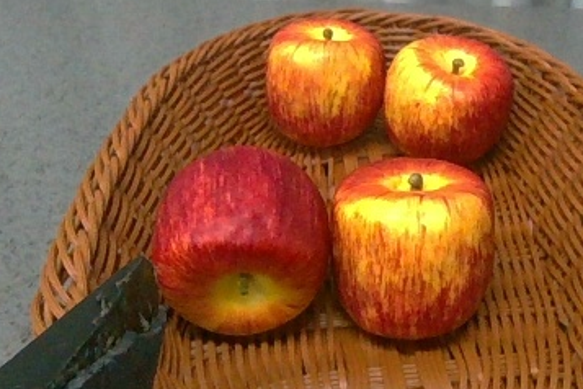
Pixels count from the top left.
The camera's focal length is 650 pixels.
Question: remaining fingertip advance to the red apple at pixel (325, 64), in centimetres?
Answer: about 24.9 centimetres

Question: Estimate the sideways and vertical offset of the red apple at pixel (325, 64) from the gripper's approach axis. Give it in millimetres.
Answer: 27 millimetres left; 79 millimetres down

